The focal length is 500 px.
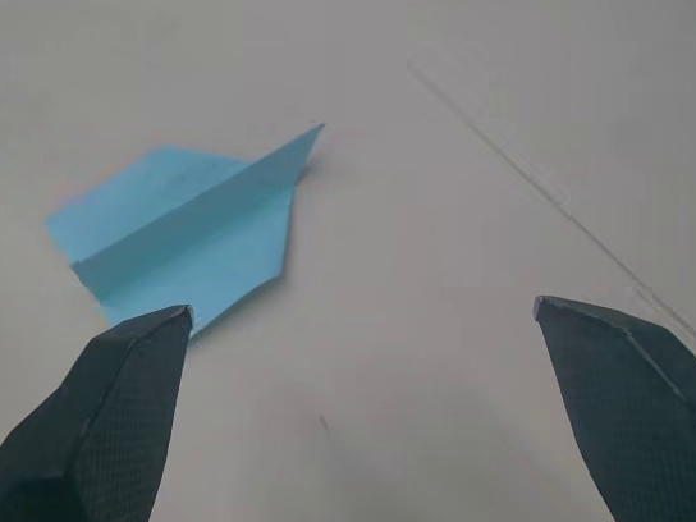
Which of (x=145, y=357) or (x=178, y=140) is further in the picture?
(x=178, y=140)

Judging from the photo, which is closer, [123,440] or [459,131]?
[123,440]

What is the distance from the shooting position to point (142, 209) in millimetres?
232

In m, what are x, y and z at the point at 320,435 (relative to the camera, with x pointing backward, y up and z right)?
(-0.187, -0.066, -0.010)

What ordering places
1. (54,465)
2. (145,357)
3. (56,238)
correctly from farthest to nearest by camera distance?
(56,238)
(145,357)
(54,465)

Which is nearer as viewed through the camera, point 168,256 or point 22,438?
point 22,438

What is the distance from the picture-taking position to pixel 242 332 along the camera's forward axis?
0.744 ft

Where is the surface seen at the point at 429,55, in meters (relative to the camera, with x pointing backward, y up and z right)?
(-0.327, 0.134, 0.053)

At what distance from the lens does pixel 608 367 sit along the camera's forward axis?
0.079 meters

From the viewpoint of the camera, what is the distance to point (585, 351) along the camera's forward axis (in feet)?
0.282

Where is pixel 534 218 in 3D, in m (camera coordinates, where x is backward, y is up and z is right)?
(-0.275, 0.023, 0.101)

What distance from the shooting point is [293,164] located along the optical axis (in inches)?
9.81

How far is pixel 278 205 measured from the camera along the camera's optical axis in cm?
24.7

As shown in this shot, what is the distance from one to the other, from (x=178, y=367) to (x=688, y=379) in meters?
0.083

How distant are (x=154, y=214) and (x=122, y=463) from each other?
183 mm

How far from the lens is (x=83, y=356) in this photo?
70mm

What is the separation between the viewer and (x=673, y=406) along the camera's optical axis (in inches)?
2.58

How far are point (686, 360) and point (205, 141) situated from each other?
246 millimetres

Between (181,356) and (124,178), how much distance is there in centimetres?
17.1

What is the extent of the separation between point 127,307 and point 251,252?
0.196 ft

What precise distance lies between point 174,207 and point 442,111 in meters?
0.172

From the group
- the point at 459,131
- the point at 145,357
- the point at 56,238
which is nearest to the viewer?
the point at 145,357

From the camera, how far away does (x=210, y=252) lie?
0.758ft
